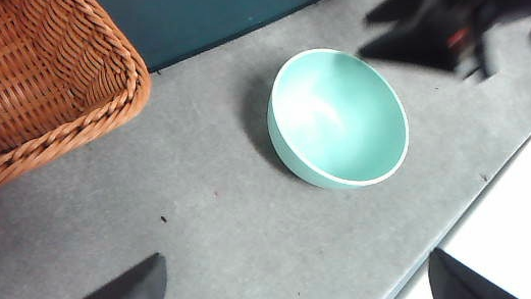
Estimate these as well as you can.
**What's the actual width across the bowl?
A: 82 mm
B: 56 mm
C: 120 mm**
C

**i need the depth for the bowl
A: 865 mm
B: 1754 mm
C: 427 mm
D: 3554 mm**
C

